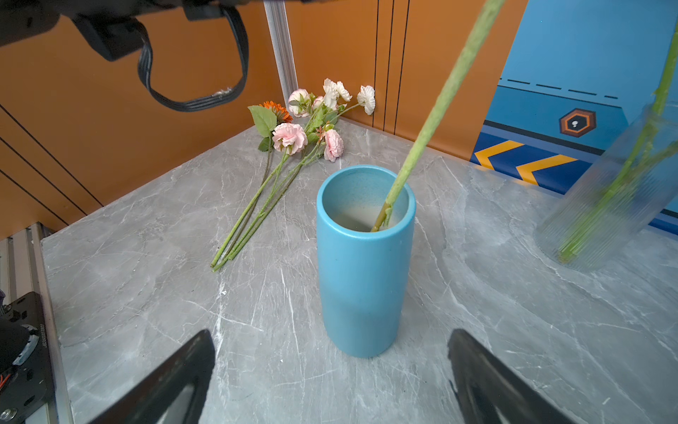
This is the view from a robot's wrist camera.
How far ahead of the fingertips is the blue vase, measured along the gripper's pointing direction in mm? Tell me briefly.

66 millimetres in the pointing direction.

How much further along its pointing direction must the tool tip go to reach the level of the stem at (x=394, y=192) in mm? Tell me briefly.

Around 73 millimetres to go.

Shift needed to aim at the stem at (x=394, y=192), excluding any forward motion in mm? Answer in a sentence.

The move is 41 millimetres to the right and 28 millimetres up.

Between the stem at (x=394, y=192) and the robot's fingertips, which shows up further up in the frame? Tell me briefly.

In the frame, the stem at (x=394, y=192) appears further up.

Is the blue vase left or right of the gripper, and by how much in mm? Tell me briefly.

24 millimetres to the right, roughly.

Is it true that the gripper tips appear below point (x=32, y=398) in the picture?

No.

